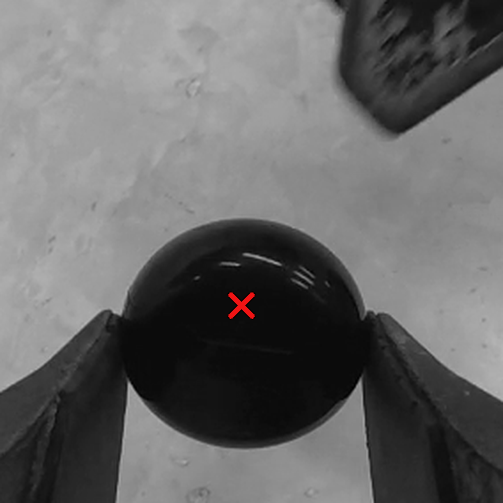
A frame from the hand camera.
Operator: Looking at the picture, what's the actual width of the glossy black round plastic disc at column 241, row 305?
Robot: ~4.8 centimeters
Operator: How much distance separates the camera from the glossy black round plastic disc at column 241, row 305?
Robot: ~12.6 centimeters
